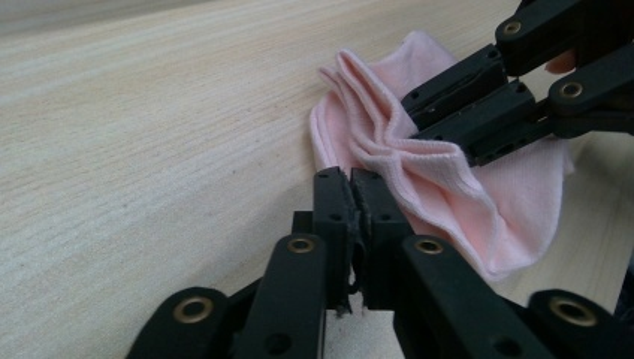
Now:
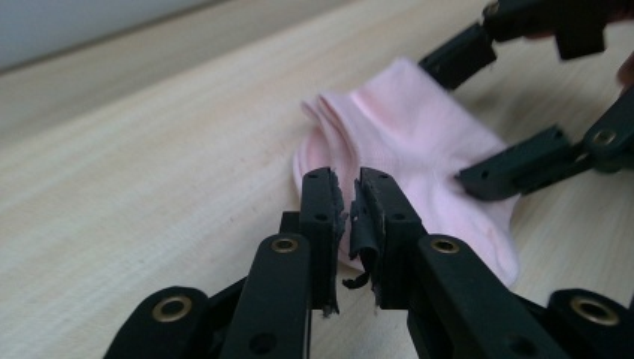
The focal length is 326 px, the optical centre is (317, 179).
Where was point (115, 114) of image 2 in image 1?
[101, 37]
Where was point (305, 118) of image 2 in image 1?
[320, 80]
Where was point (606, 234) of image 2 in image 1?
[600, 233]
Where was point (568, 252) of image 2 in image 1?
[569, 246]
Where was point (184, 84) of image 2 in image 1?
[186, 19]
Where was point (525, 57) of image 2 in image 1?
hidden
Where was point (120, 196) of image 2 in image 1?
[102, 129]
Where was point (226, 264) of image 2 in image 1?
[226, 219]
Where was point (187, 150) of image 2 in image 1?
[186, 90]
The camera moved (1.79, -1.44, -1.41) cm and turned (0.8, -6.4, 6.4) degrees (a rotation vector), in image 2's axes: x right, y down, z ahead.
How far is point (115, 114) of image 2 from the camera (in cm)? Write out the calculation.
Same point in image 1: (101, 37)
Lens distortion: small
Without the rotation = (101, 37) rotated by (-0.8, 6.4, -6.4) degrees = (138, 73)
Disparity in y = 73 - 114 = -41 px
Pixels from centre = 73 - 179 = -106 px
Depth = (focal length * move down - pixels from centre * move ahead) / disparity = (326 * (-1.44) - (-106) * (-1.41)) / (-41) = (-469.44 - 149.46) / (-41) = -618.9 / (-41) = 15.1 cm
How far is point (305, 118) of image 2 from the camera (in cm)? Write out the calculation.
Same point in image 1: (320, 80)
Lens distortion: small
Without the rotation = (320, 80) rotated by (-0.8, 6.4, -6.4) degrees = (346, 83)
Disparity in x = 346 - 305 = 41 px
Pixels from centre = 346 - 317 = 29 px
Depth = (focal length * move right - pixels from centre * move ahead) / disparity = (326 * 1.79 - 29 * (-1.41)) / 41 = (583.54 - (-40.89)) / 41 = 624.43 / 41 = 15.2 cm
